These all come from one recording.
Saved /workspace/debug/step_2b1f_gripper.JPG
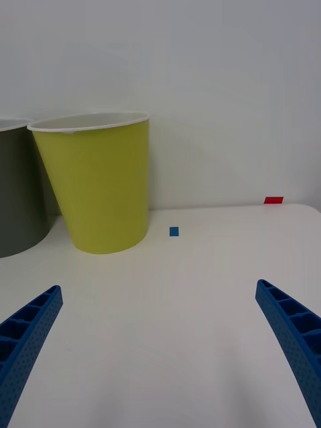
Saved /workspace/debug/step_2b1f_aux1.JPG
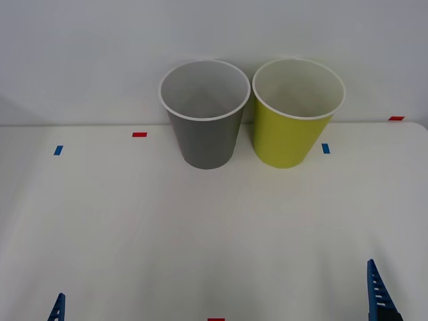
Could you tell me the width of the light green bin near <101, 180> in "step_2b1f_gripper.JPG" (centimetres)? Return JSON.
{"estimate_cm": 17.1}
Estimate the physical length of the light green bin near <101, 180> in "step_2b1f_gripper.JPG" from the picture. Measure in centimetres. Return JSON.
{"estimate_cm": 28.1}
